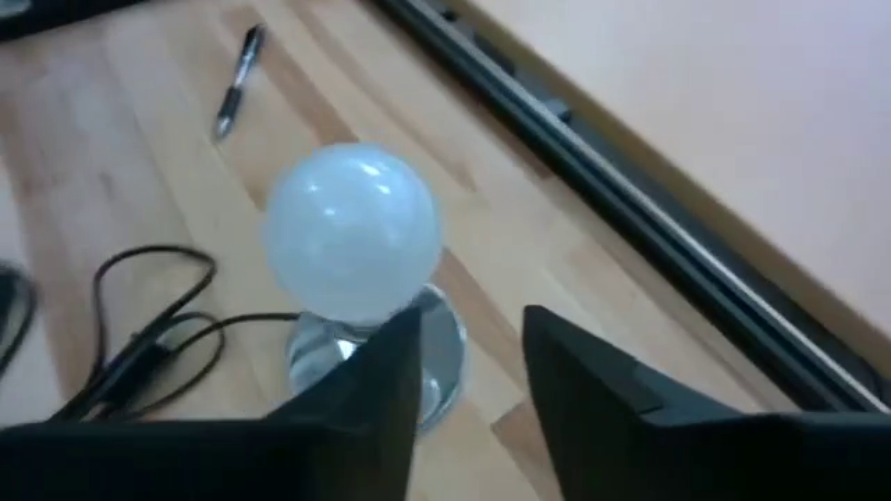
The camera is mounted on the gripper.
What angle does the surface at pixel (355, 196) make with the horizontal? About 18 degrees.
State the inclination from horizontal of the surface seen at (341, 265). About 51 degrees.
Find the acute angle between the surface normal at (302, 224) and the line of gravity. About 32 degrees.
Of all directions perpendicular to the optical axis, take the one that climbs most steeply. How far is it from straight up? About 59 degrees.
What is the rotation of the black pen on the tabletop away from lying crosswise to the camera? About 89 degrees.
